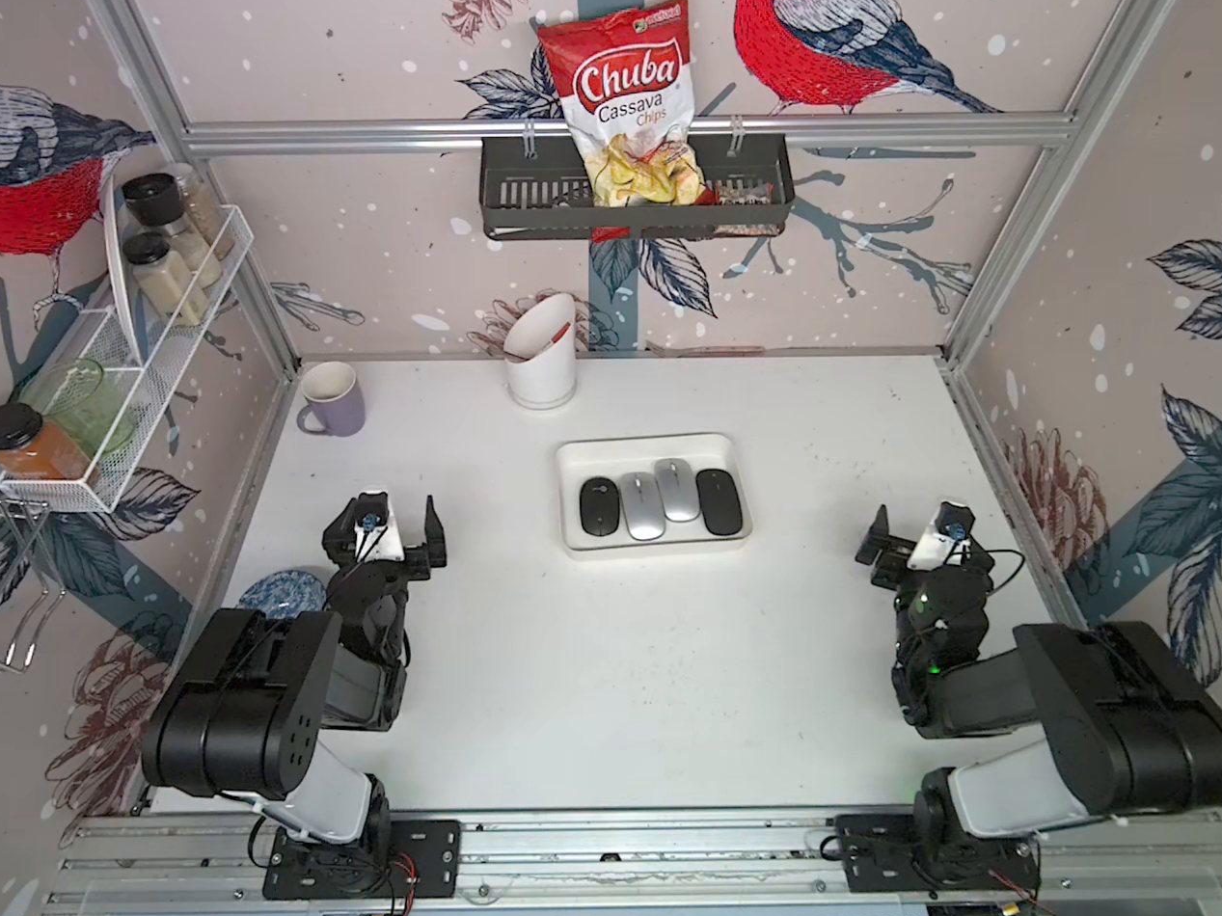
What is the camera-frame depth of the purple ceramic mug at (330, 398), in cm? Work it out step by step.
Opposite edges: (330, 361), (330, 435)
Real size ≈ 11.5 cm
Apparent size = 435 - 361 = 74 px
Focal length ≈ 700 px
Depth = focal length · real size / apparent size = 700 · 11.5 / 74 = 108.8 cm
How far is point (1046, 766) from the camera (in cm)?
52.2
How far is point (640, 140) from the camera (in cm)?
86.4
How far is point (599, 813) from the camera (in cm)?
77.1
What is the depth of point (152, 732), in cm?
45.0
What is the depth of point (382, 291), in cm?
116.9
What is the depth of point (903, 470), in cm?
107.1
